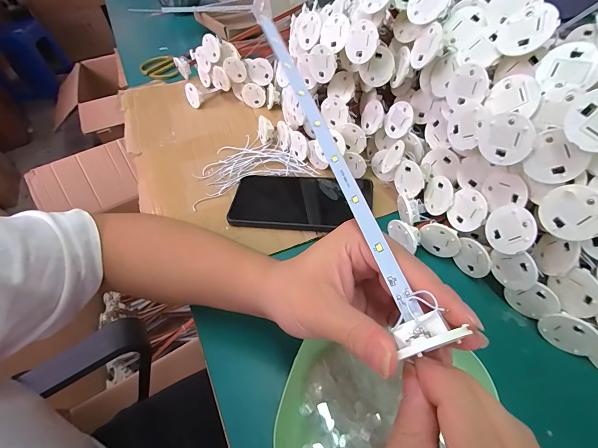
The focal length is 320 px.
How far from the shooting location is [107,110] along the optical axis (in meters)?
1.539

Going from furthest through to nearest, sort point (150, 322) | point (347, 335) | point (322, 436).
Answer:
point (150, 322) → point (322, 436) → point (347, 335)

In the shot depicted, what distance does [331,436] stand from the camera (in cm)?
23.3

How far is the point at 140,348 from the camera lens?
47.4 centimetres

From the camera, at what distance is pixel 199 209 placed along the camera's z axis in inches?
15.63

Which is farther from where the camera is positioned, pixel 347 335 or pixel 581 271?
pixel 581 271

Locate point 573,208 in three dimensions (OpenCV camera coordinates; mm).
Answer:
(190, -11, 222)

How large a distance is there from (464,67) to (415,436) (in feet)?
0.916

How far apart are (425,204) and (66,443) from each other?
0.410 meters

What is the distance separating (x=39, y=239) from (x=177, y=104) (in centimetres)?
36.0

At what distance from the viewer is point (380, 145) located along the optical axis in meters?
0.391

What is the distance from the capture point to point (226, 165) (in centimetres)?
44.0

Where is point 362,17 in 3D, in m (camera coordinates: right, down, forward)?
(0.064, -0.209, 0.324)

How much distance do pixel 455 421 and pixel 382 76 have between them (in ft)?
1.067

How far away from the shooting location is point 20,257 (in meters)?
0.246

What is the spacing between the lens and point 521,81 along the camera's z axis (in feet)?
0.800

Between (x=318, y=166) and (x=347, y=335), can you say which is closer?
(x=347, y=335)

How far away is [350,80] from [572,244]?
0.896 feet

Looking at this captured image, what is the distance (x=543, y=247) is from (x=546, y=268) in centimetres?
1.9

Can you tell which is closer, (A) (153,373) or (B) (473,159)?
(B) (473,159)

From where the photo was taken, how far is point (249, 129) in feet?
1.718

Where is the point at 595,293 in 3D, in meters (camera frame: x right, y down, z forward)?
(0.219, 0.052, 0.236)

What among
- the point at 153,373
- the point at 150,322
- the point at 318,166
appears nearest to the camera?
the point at 318,166
